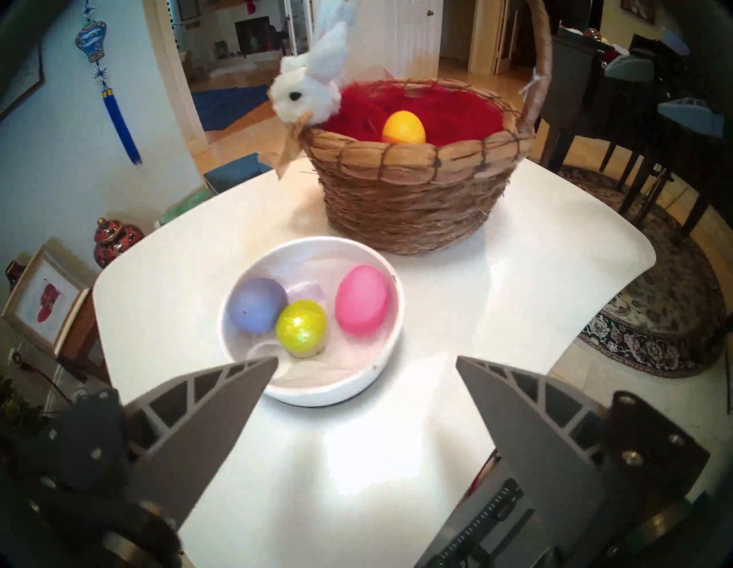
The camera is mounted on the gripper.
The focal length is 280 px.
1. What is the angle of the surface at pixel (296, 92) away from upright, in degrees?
17°
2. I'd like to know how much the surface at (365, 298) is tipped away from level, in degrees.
28°
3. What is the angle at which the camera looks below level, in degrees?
51°
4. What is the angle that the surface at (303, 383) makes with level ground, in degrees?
51°
